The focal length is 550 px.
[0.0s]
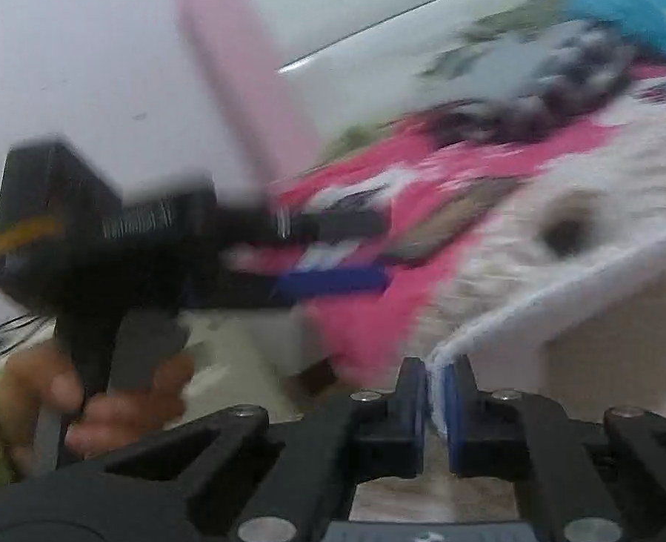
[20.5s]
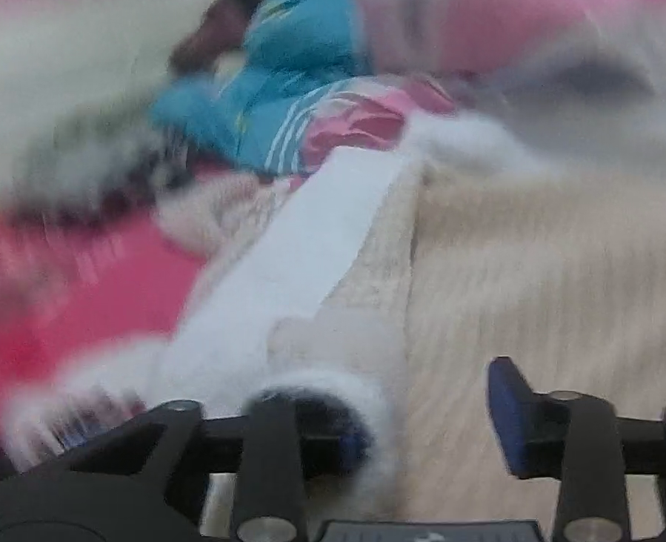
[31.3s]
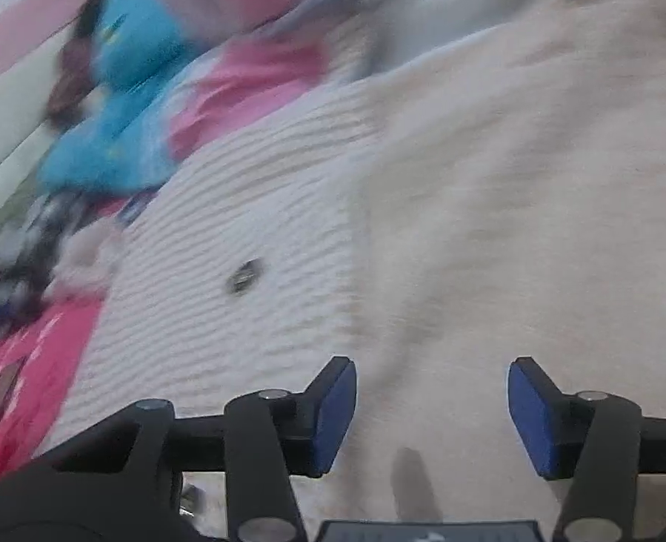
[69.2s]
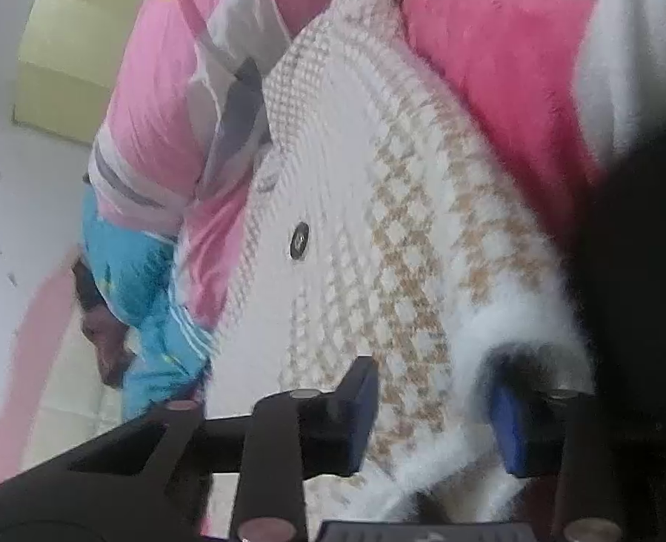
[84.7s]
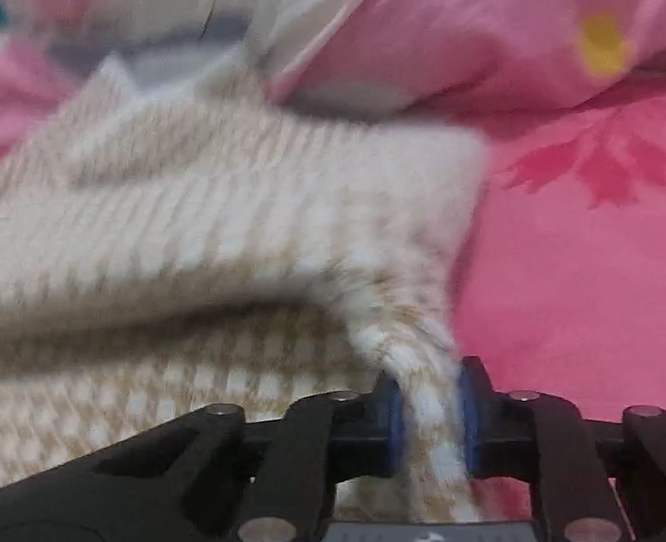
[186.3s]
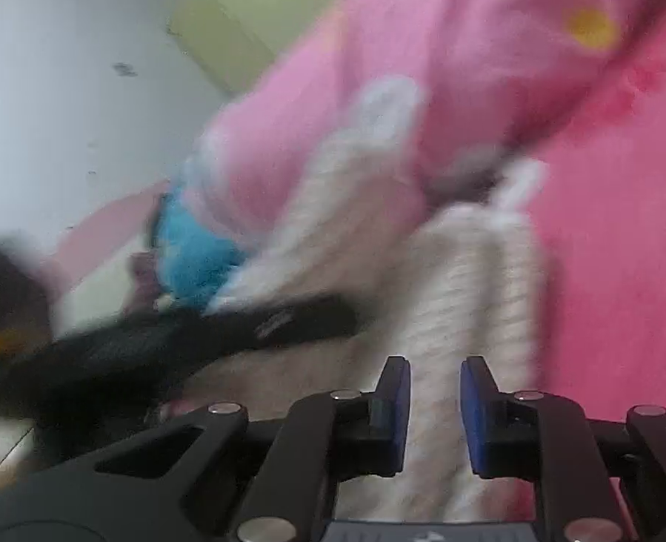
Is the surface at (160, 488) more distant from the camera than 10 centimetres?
no
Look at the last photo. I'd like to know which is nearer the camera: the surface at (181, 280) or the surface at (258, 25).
the surface at (181, 280)
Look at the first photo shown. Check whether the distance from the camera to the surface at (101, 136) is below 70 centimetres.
no
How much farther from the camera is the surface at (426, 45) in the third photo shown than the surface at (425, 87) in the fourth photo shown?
24.1 centimetres
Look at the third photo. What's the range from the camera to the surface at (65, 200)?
around 89.7 centimetres
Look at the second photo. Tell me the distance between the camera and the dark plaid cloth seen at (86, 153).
around 80.5 centimetres
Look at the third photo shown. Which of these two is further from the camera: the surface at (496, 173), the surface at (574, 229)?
the surface at (496, 173)
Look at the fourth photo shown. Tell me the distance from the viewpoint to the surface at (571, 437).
around 7.7 centimetres
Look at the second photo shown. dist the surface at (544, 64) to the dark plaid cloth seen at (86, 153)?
around 67.7 centimetres
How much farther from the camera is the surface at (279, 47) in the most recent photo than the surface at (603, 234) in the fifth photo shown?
214.2 centimetres
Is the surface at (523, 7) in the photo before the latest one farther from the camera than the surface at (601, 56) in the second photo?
no
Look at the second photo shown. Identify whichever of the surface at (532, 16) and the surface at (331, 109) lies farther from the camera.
the surface at (331, 109)
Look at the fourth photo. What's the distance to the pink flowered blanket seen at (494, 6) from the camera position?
around 21.9 centimetres
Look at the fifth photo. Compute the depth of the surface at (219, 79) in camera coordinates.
around 38.4 centimetres
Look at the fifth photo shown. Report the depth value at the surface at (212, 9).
around 36.5 centimetres
